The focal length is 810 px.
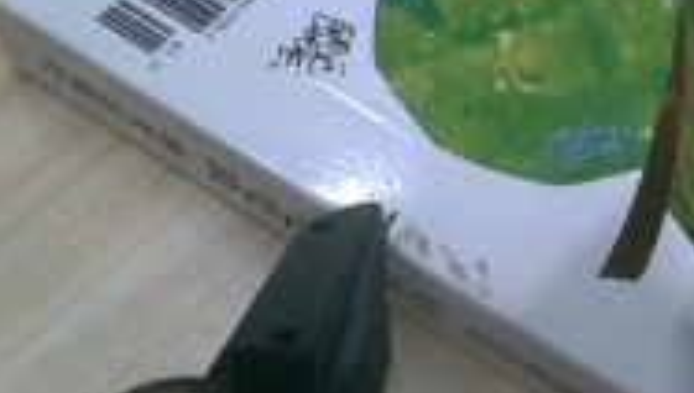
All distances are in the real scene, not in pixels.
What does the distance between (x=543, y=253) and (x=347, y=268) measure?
0.134ft

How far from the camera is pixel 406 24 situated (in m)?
0.115

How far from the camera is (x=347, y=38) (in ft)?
0.404

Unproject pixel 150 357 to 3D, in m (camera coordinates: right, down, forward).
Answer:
(-0.026, 0.022, 0.113)

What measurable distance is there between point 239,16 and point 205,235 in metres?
0.033

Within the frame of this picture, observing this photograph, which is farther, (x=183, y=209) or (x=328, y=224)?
(x=183, y=209)

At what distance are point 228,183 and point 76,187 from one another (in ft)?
0.071

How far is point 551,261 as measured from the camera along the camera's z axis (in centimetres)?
11.1

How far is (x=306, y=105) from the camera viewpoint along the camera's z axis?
11.7 centimetres

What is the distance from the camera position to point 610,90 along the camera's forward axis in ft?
0.376

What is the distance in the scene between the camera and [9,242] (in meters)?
0.118

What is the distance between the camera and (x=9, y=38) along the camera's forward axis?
12.6 centimetres

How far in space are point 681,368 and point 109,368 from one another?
7.5 cm

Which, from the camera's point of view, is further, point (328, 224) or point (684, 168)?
point (684, 168)

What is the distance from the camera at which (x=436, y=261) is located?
0.359ft

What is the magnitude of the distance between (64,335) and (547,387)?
66 millimetres

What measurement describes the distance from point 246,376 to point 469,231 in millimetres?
50

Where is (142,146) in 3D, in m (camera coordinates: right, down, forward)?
(-0.030, -0.007, 0.126)

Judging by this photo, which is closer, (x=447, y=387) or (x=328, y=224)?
(x=328, y=224)

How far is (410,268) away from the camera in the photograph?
4.32 inches

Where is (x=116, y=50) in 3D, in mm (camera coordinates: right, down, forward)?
(-31, -20, 119)
